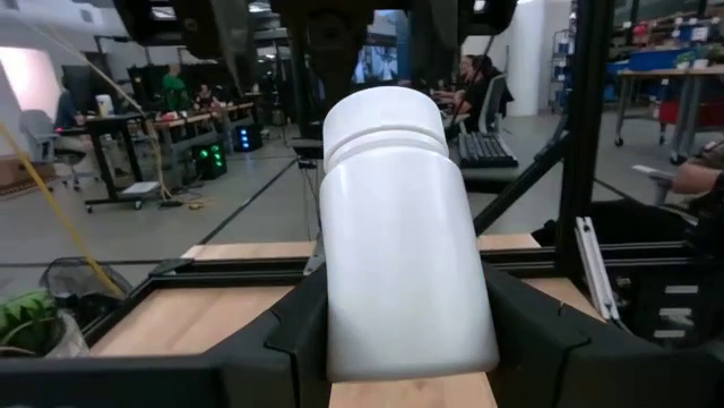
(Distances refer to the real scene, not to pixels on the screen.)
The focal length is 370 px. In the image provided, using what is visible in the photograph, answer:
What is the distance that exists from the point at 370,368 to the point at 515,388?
31 mm

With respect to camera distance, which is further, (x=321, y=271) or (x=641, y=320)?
(x=641, y=320)

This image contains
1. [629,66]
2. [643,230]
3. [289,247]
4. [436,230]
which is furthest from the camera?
[629,66]

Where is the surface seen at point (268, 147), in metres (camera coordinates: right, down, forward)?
(-1.584, -0.988, 6.025)

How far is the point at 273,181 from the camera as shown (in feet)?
13.661

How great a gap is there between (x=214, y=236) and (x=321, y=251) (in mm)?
2656

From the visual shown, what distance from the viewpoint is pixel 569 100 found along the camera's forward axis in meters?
0.523

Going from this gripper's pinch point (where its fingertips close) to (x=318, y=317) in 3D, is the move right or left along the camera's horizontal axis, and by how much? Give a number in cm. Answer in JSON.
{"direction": "left", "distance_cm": 2.0}

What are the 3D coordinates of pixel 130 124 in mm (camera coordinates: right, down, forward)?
(-2707, -968, 4193)

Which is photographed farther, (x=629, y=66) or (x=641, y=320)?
(x=629, y=66)

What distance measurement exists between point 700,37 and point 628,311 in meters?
4.866

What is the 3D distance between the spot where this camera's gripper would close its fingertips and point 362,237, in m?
0.035

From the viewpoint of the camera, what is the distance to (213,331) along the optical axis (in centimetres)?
54.0

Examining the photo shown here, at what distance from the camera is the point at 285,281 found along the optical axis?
0.651m

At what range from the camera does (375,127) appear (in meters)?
0.091

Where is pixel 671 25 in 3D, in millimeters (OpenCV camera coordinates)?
(3658, -2176, 4330)

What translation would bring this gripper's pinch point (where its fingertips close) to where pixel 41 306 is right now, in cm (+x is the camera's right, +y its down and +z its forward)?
(-31.6, 7.4, 23.3)

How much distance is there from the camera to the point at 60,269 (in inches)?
58.59

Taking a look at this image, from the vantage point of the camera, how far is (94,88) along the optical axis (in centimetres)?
394.0

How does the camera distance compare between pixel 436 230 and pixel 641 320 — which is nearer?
pixel 436 230

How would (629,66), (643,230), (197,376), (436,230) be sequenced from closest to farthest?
(197,376) → (436,230) → (643,230) → (629,66)

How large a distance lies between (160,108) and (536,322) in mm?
5395

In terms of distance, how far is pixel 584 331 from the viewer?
62mm

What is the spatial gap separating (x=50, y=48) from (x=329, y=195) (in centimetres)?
632.3

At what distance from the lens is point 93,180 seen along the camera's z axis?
4663mm

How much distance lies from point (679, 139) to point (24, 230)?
668.1 cm

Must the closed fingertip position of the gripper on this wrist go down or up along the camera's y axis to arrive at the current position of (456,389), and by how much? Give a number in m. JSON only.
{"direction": "down", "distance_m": 0.183}
